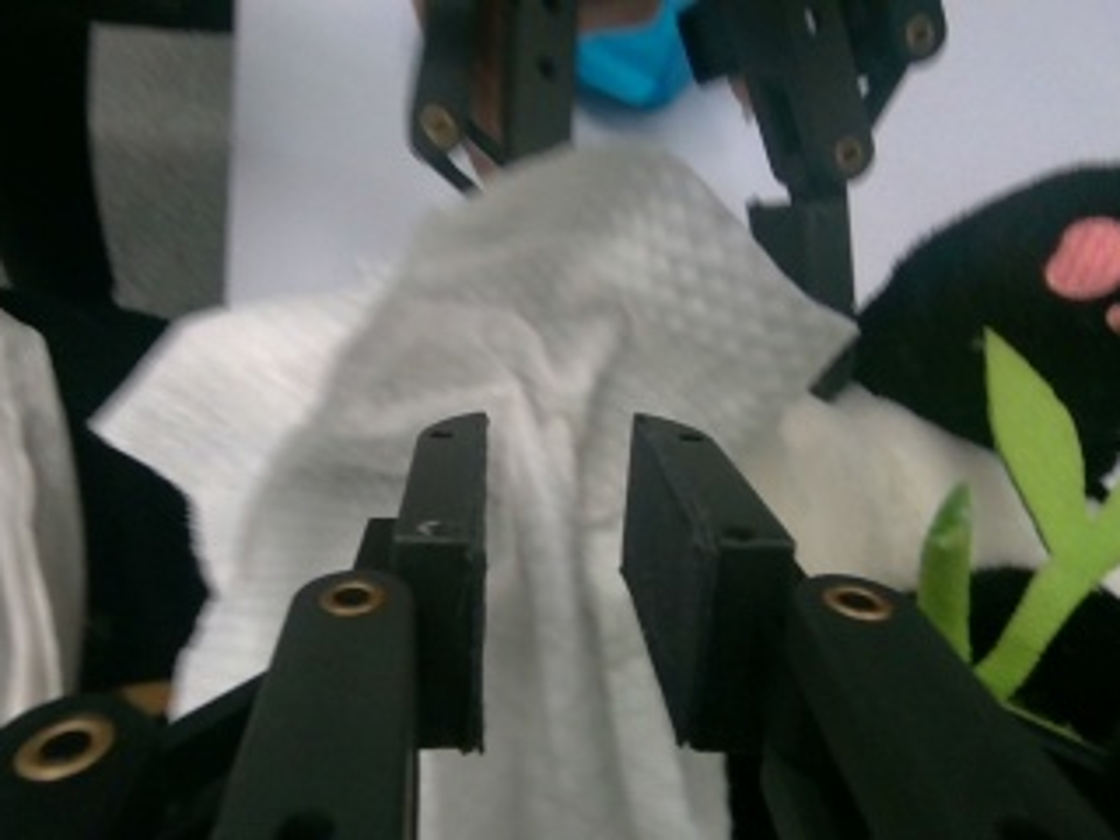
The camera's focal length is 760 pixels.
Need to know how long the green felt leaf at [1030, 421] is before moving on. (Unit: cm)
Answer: approx. 3.4 cm
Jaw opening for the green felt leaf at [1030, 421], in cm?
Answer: approx. 1.2 cm
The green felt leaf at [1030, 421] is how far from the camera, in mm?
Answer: approx. 110 mm
